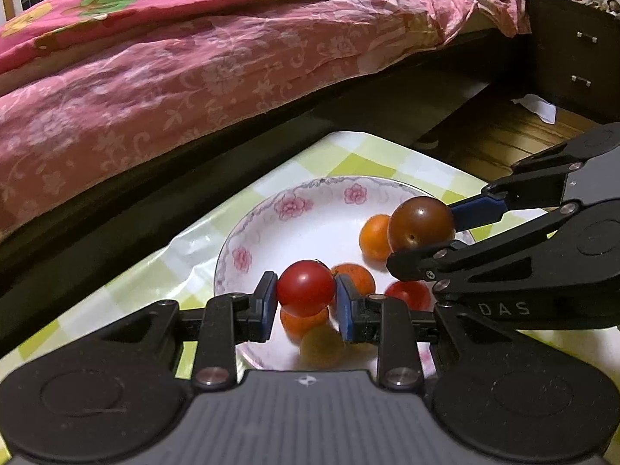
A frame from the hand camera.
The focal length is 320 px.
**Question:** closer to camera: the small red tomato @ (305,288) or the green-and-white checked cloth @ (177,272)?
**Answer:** The small red tomato.

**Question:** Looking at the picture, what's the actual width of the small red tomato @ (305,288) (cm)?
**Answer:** 2.9 cm.

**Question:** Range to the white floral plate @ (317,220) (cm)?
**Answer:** 26.5 cm.

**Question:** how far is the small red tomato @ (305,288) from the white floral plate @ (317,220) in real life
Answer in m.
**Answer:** 0.123 m.

